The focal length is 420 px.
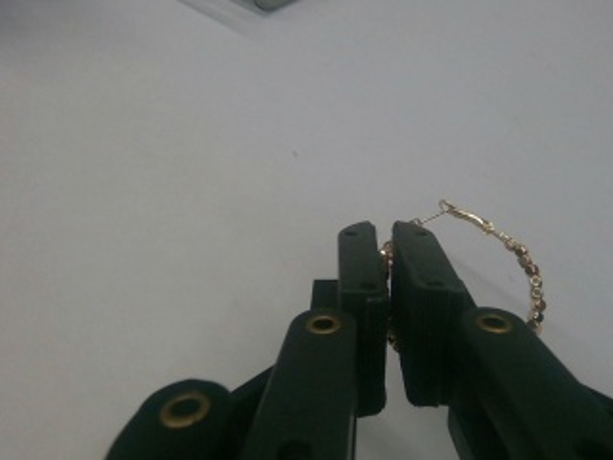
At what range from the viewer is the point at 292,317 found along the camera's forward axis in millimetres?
147

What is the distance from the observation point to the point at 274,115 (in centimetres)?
22.0

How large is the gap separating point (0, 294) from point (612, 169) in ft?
0.853

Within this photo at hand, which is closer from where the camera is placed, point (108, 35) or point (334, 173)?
point (334, 173)

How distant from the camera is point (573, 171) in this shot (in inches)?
7.22

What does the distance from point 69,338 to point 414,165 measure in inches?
6.03

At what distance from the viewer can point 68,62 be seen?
0.864 feet

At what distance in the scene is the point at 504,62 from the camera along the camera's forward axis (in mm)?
243

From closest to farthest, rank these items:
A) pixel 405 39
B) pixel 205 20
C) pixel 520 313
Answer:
pixel 520 313, pixel 405 39, pixel 205 20

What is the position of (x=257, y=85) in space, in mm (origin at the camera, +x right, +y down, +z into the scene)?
(-27, -82, 239)

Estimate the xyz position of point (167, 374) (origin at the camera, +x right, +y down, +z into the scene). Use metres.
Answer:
(-0.044, 0.047, 0.137)

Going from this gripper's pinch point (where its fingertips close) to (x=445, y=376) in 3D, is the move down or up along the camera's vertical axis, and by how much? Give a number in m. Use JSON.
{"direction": "down", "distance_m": 0.020}

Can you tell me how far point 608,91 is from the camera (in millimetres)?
220

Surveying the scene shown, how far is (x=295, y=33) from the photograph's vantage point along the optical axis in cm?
27.5

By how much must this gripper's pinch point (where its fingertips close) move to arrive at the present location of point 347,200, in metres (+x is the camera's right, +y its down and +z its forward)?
(0.001, -0.019, 0.069)

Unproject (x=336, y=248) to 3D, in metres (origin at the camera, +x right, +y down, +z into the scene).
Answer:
(0.012, 0.007, 0.164)

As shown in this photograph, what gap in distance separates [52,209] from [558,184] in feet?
0.727

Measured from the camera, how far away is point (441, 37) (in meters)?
0.264

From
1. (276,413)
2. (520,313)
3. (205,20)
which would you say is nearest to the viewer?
(276,413)

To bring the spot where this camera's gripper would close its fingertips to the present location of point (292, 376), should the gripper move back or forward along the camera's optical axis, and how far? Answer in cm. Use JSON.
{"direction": "back", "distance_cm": 5.4}

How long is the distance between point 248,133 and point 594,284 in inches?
6.54

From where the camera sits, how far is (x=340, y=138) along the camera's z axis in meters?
0.206

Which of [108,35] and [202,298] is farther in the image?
[108,35]

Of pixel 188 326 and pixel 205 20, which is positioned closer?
pixel 188 326

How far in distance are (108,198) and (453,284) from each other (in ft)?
0.533

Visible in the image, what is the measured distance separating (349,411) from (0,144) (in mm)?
235

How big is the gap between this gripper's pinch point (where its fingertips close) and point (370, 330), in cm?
3.9
